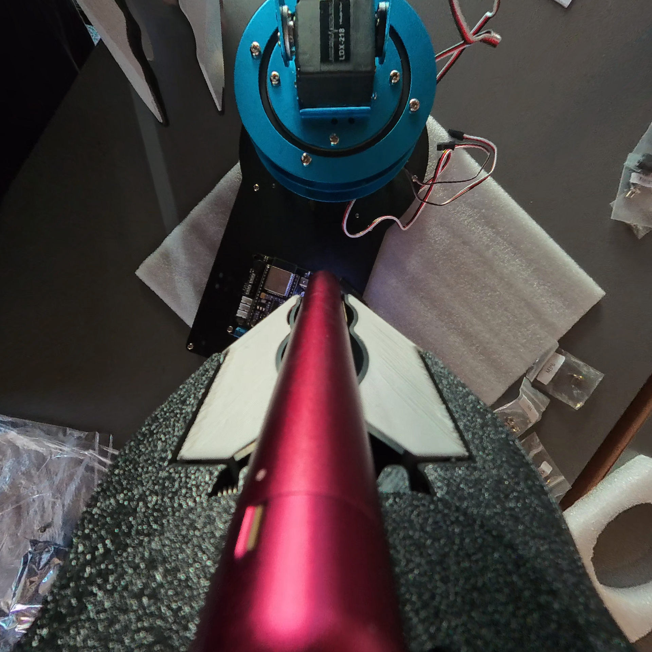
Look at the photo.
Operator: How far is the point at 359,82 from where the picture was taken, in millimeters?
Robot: 142 mm
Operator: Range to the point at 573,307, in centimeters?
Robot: 24.3 cm
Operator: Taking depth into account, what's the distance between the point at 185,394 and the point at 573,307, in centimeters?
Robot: 31.1 cm
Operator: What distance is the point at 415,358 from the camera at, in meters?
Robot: 0.091 m
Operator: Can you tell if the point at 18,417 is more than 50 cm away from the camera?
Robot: no
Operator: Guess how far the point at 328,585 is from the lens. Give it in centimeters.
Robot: 3.9 cm
